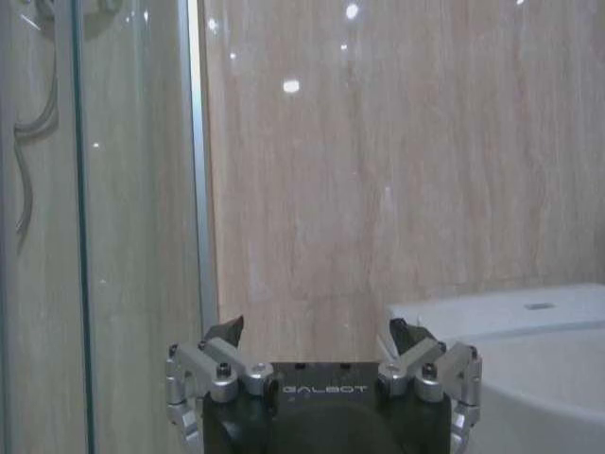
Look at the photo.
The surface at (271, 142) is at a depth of 63 cm.
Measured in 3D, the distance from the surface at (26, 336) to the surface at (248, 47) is 64 cm.
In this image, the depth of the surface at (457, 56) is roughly 65 cm.
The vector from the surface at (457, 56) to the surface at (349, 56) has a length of 23 cm.
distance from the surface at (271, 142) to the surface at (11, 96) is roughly 57 cm
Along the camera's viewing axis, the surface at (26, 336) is 62 cm out.
